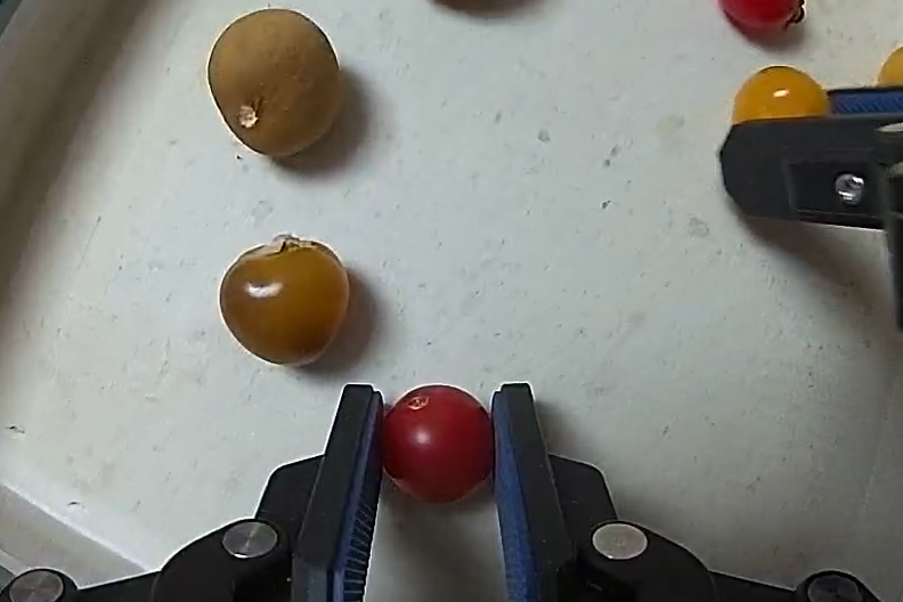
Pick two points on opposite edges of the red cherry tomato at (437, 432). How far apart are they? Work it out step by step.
True size ≈ 2.0 cm
Opposite edges: (437, 385), (437, 502)
Size in pixels = 502 - 385 = 117 px
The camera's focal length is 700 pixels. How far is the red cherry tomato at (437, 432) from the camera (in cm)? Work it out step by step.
Depth = focal length * true size / size in pixels = 700 * 2.0 / 117 = 12.0 cm
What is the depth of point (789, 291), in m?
0.14
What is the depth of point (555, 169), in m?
0.14
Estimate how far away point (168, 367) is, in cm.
13.1
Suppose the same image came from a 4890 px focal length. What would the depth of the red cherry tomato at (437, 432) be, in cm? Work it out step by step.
Depth = focal length * true size / size in pixels = 4890 * 2.0 / 117 = 83.6 cm
